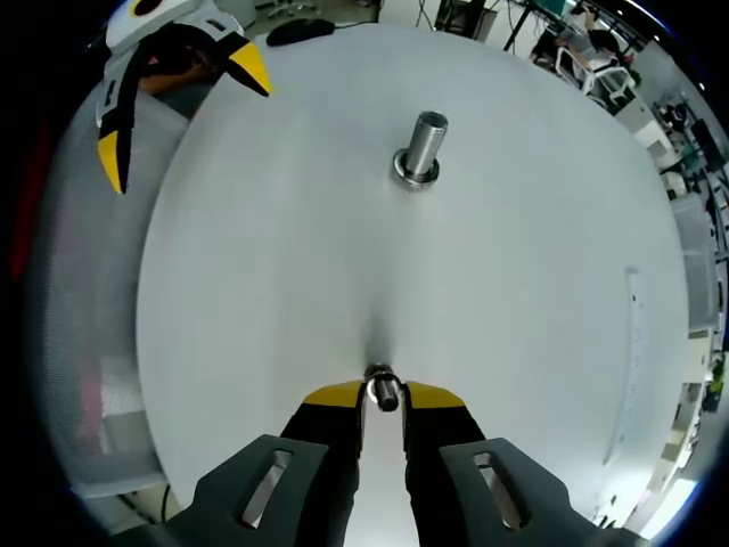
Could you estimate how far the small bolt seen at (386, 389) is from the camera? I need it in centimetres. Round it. 11
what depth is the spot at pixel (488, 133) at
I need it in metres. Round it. 0.20
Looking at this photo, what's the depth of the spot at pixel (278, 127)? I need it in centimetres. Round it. 19
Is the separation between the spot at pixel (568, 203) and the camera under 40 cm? yes
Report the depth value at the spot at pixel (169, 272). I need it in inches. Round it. 6
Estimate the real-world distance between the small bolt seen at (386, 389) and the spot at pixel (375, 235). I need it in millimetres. 106
